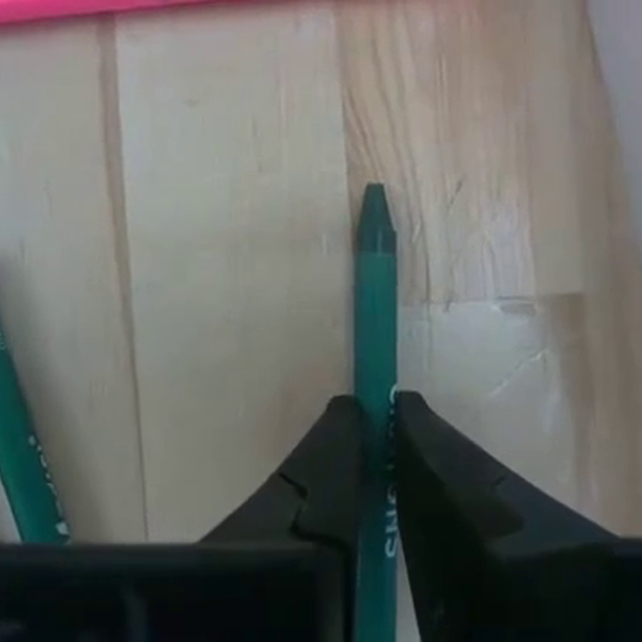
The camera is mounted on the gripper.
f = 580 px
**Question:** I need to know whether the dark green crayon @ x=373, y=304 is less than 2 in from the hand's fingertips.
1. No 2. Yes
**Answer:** 2.

